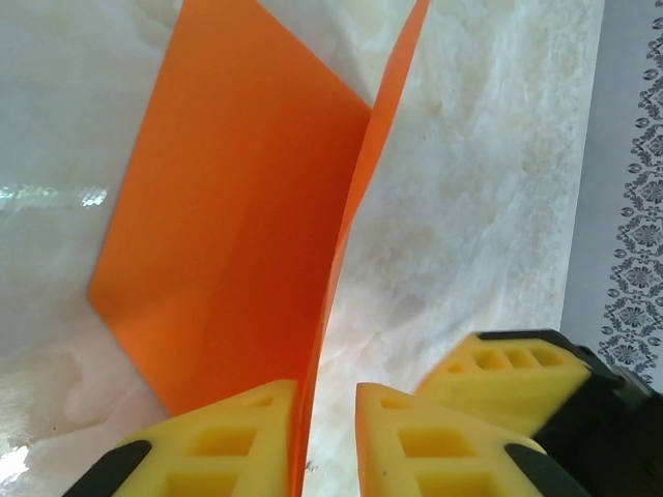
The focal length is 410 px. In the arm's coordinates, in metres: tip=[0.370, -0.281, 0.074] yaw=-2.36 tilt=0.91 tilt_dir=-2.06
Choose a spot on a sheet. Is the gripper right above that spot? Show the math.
Sheet: pixel (238, 208)
Going straight down, the gripper lands at: (191, 334)
Offset right in the image ~ 0.020 m
Offset up in the image ~ 0.038 m
Image right, in the arm's axes = (cos(yaw), sin(yaw)) = (cos(-2.36), sin(-2.36)) = (-0.710, -0.704)
Image up, in the arm's axes = (-sin(yaw), cos(yaw)) = (0.704, -0.710)
Move = offset right * image right + offset up * image up = 0.020 * (-0.710, -0.704) + 0.038 * (0.704, -0.710) = (0.013, -0.041) m
Goal = tip + move = (0.370, -0.281) + (0.013, -0.041) = (0.383, -0.322) m
Length of the move = sqrt(0.013**2 + (-0.041)**2) = 0.043 m
Lined up (within 0.02 m)? 0.043 >= 0.02, so no
